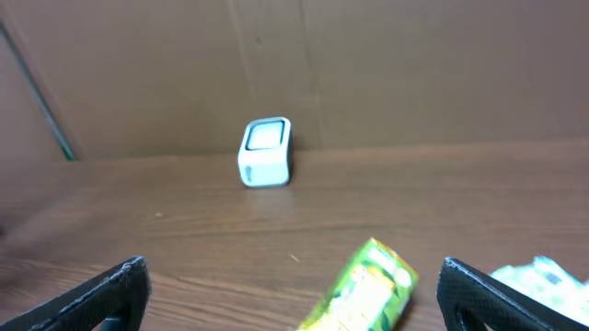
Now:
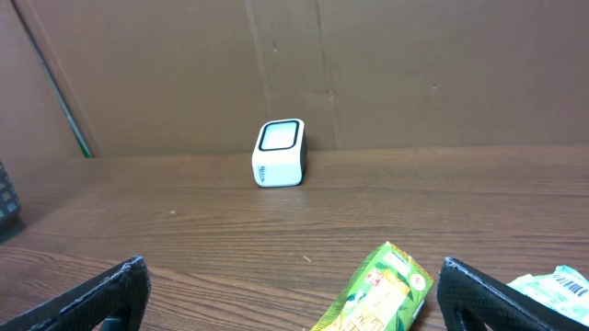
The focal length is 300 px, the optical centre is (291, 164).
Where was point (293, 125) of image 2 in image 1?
[279, 124]
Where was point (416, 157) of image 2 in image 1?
[401, 154]
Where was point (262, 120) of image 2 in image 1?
[248, 119]
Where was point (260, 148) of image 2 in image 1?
[247, 148]
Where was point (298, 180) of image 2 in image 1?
[285, 180]
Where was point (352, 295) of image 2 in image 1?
[338, 292]
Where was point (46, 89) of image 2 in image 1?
[24, 91]
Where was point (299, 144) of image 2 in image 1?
[286, 144]
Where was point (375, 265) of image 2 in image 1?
[361, 261]
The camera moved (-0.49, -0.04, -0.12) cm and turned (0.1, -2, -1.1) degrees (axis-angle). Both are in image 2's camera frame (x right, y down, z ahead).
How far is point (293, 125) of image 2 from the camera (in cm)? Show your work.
In image 1: (279, 124)
Lens distortion: small
Without the rotation = (279, 124) rotated by (-0.1, 2, 1.1) degrees = (290, 124)
Disparity in x = 290 - 293 = -3 px, too small to triangulate
Depth by eye ≈ 57.4 cm
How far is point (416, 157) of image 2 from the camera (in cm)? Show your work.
In image 1: (401, 154)
Lens distortion: small
Without the rotation = (401, 154) rotated by (-0.1, 2, 1.1) degrees = (413, 157)
Disparity in x = 413 - 416 = -3 px, too small to triangulate
Depth by eye ≈ 55.1 cm
